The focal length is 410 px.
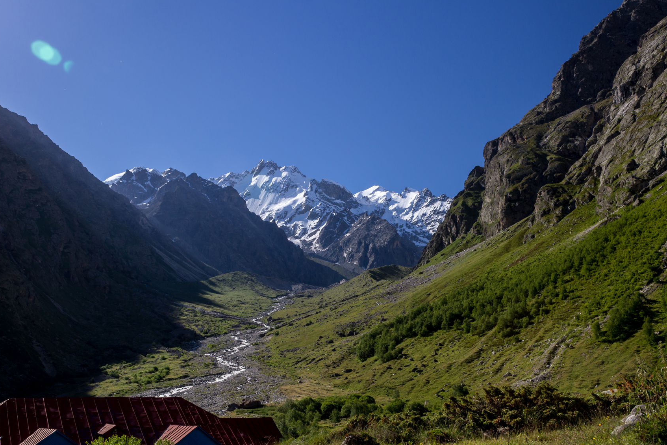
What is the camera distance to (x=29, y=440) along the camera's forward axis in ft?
93.2

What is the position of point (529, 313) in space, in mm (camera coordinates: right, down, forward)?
(29397, 13679, 60380)

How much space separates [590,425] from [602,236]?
58100 mm

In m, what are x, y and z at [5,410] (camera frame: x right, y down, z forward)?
(-25.59, 14.69, 32.09)

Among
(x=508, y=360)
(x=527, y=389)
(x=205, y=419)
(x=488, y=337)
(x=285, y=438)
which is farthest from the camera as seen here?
(x=488, y=337)

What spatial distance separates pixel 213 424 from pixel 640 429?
33.7m

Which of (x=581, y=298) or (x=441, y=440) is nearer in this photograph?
(x=441, y=440)

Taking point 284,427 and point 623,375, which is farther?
point 284,427

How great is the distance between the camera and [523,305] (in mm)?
62962

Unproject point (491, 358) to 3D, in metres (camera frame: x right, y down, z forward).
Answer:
(22.14, 19.12, 56.35)

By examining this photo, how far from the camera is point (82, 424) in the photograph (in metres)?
33.3

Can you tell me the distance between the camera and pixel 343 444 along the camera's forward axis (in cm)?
1938

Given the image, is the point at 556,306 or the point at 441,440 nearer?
the point at 441,440

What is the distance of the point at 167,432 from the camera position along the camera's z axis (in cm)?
3230

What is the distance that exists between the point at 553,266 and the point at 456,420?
5489cm

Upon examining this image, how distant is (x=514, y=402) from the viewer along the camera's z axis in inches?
876

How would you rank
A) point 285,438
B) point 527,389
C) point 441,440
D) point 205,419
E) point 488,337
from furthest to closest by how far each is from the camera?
point 488,337 > point 285,438 > point 205,419 > point 527,389 > point 441,440

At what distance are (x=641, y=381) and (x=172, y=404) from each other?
1460 inches

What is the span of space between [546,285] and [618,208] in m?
26.7

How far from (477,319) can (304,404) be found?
33.9m

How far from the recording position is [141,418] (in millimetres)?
35135

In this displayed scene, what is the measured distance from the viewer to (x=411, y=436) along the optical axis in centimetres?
2074

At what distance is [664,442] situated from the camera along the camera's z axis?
10.6 meters
